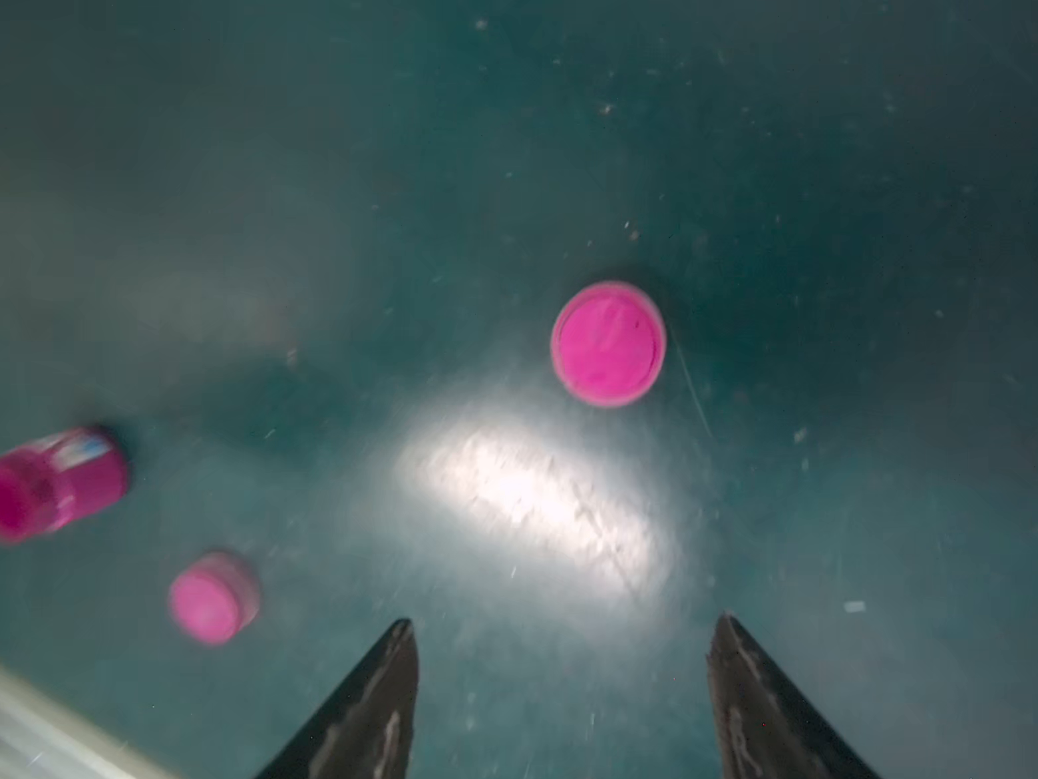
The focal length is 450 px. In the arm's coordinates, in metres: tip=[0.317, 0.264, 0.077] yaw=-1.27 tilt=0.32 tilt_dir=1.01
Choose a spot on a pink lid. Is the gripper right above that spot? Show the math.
Pink lid: pixel (611, 331)
Where the gripper would land: (595, 507)
Offset right in the image ≈ 0.005 m
Offset up in the image ≈ 0.058 m
Image right, in the arm's axes = (cos(yaw), sin(yaw)) = (cos(-1.27), sin(-1.27)) = (0.296, -0.955)
Image up, in the arm's axes = (-sin(yaw), cos(yaw)) = (0.955, 0.296)
Move = offset right · image right + offset up · image up = 0.005 · (0.296, -0.955) + 0.058 · (0.955, 0.296) = (0.057, 0.012) m
New position = tip + move = (0.317, 0.264) + (0.057, 0.012) = (0.374, 0.276) m
Length of the move = √(0.057² + 0.012²) = 0.058 m
Lined up (within 0.02 m)? 0.058 ≥ 0.02, so no
